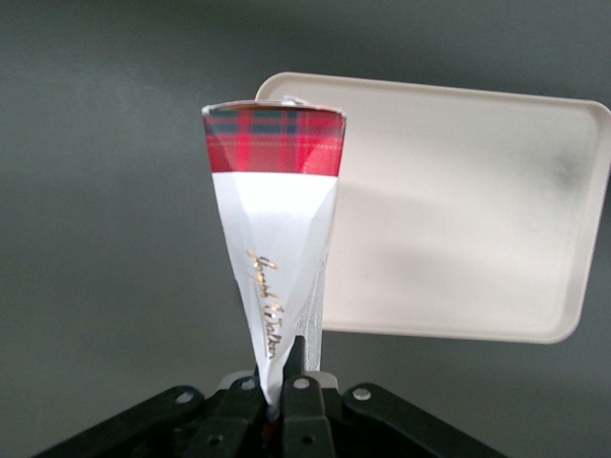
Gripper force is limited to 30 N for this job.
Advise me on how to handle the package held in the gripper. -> Hold it gently but securely so the thin-looking packaging doesn't get crushed.
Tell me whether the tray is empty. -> Yes, it's empty.
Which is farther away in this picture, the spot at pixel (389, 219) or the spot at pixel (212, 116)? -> The spot at pixel (389, 219) sits farther back.
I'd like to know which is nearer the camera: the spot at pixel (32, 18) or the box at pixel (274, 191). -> Closer: the box at pixel (274, 191)
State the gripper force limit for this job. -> 30 N
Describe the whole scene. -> A black gripper holds a white package with a red tartan band and gold script lettering. Behind it, a cream rectangular tray with rounded corners lies on a plain dark grey surface.
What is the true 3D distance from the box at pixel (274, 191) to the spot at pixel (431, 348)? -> That's roughly 374 millimeters.
